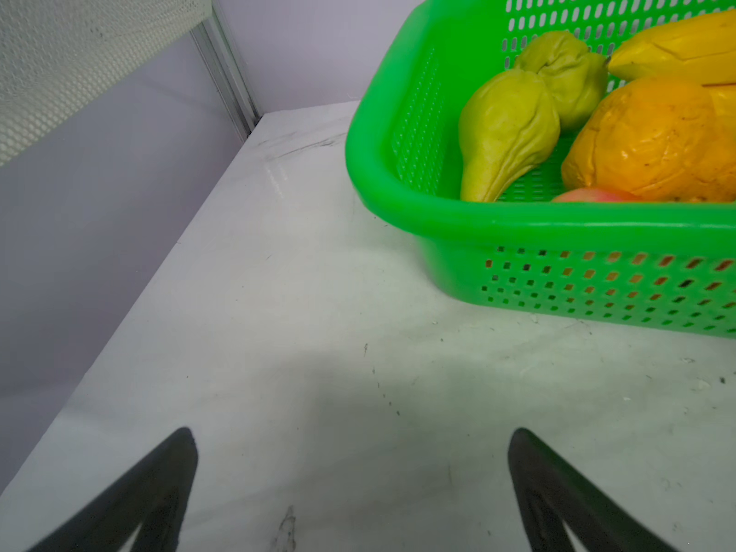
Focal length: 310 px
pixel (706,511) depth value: 12.3 centimeters
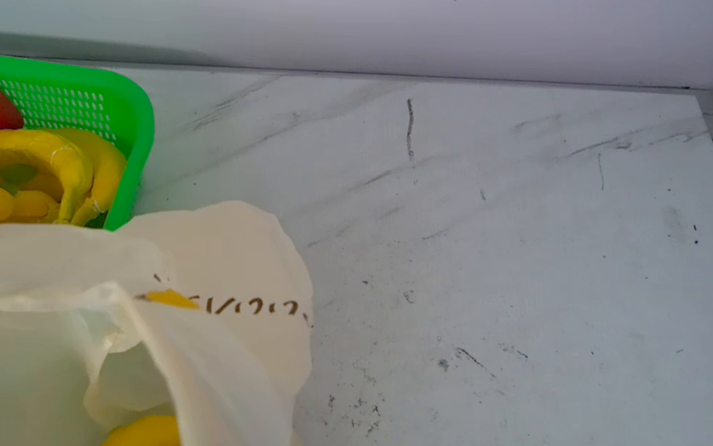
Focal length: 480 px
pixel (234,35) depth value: 49.6 centimeters
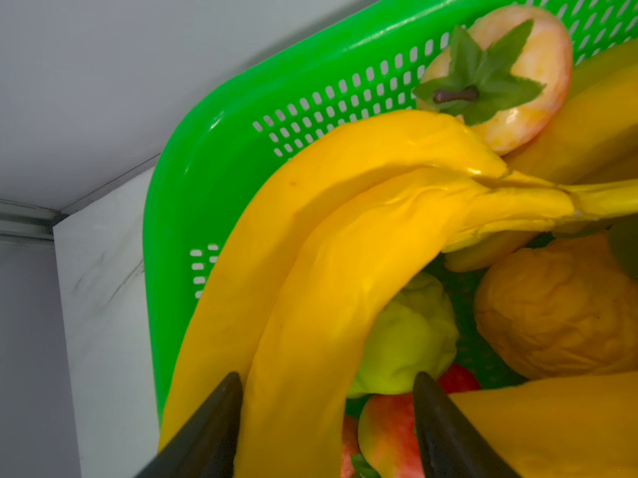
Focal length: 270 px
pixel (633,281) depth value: 11.0 centimeters
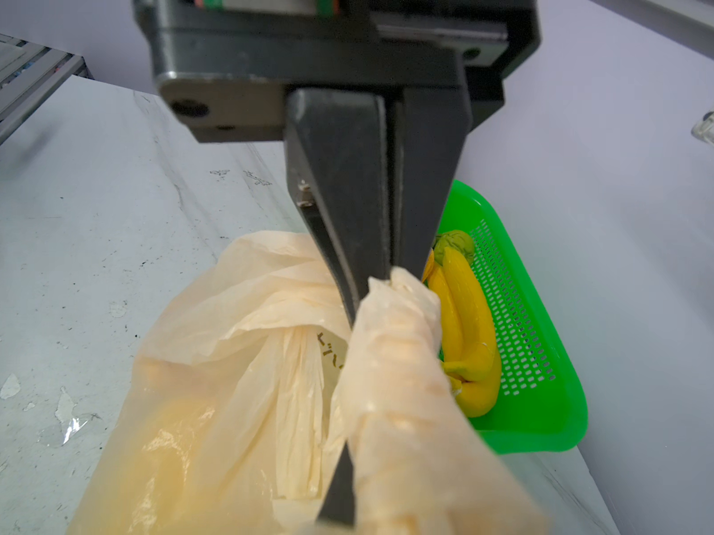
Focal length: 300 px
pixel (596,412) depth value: 37.9 centimeters
